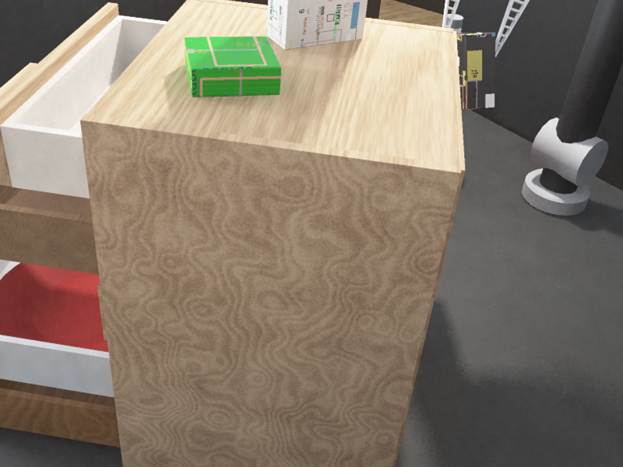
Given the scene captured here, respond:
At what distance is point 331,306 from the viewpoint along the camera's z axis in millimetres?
651

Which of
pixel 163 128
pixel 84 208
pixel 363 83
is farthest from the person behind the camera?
pixel 84 208

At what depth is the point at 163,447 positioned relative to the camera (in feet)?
2.650

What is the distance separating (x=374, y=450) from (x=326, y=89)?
1.240 feet

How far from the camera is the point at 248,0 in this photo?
1.083 metres

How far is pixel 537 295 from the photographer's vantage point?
1158 millimetres

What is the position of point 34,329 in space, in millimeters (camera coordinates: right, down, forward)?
(-331, 115, 862)

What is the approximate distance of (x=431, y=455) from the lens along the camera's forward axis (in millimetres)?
890

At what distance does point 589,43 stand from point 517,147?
0.376 m

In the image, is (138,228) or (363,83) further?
(363,83)

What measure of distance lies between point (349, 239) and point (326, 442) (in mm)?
269

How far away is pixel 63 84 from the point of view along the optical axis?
0.703m

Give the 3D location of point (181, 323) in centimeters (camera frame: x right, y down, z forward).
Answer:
(-12.4, 8.6, 69.1)

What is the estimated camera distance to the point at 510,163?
1501mm

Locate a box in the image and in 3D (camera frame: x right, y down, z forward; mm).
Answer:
(231, 66), at (-68, -143, 617)

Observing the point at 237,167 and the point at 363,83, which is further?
the point at 363,83

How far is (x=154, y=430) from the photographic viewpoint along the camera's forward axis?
0.792m

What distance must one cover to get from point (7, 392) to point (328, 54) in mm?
525
